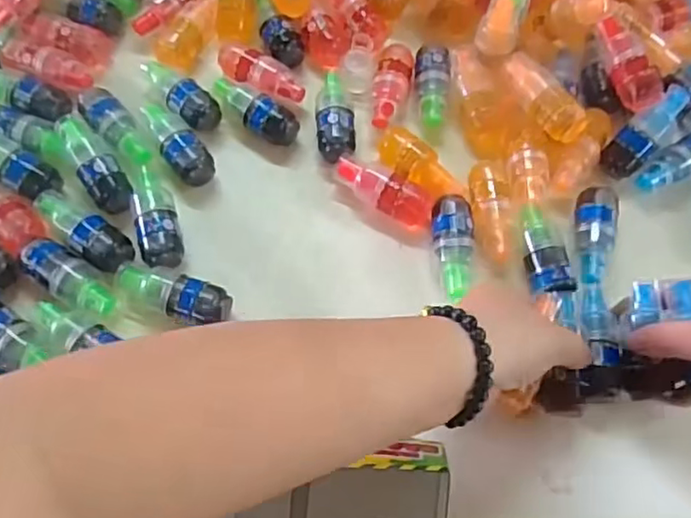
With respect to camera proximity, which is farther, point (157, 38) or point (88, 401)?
point (157, 38)

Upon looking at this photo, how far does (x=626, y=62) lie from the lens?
0.467m

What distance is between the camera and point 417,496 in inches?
14.13

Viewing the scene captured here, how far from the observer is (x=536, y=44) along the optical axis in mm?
517

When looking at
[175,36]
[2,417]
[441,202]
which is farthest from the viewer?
[175,36]

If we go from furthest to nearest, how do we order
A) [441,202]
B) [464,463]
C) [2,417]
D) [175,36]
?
[175,36], [441,202], [464,463], [2,417]

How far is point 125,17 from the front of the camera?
0.527 m

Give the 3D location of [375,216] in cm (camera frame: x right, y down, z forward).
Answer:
(2.3, -3.2, 46.4)

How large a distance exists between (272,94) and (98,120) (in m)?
0.135

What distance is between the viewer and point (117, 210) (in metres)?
0.448

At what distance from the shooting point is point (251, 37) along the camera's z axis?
20.61 inches

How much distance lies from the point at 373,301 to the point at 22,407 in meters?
0.273

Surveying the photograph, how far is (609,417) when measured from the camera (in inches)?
15.56

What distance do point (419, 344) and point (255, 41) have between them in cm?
34.5

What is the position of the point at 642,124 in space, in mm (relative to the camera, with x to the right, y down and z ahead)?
(227, -103, 466)

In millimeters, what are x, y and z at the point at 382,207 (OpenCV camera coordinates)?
(28, -38, 451)

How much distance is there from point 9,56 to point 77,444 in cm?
42.0

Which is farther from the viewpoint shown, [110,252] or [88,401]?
[110,252]

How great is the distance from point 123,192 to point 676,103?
0.418 meters

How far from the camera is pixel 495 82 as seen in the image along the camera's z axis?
49.2cm

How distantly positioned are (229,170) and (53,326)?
0.569ft

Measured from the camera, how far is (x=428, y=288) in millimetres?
448

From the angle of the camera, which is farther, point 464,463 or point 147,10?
point 147,10
